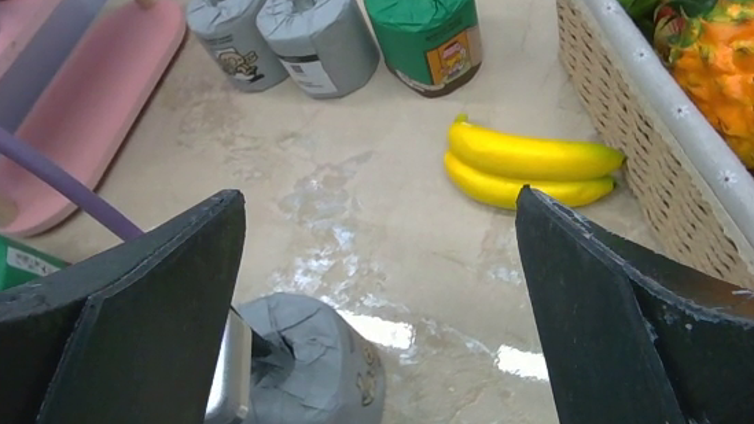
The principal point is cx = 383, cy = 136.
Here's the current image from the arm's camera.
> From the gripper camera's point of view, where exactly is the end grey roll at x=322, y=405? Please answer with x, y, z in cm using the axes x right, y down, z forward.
(-3.9, 17.4, 34.7)
